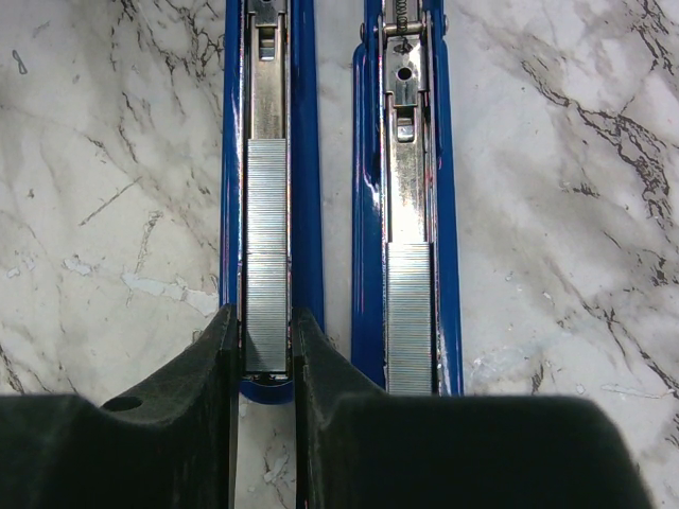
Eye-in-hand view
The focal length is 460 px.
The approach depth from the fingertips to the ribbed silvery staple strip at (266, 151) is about 3.0 centimeters.
